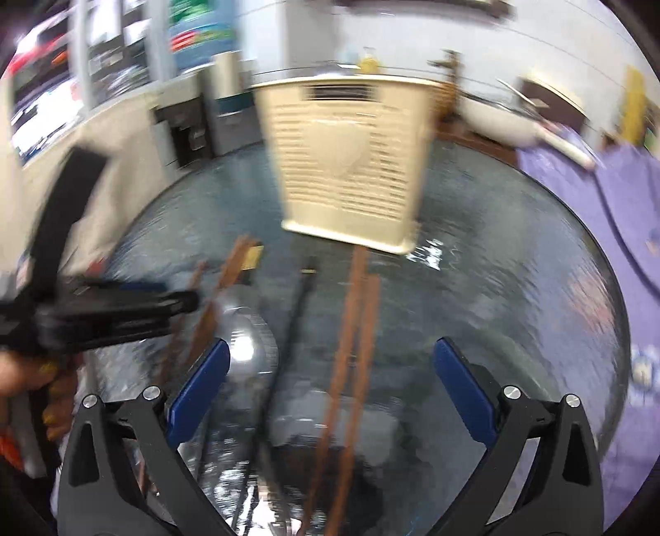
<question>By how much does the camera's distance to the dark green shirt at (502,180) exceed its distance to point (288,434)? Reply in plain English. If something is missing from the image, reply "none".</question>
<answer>none</answer>
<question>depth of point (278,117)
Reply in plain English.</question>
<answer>Roughly 18.4cm.</answer>
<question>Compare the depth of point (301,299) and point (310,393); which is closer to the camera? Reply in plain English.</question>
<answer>Closer: point (310,393)</answer>
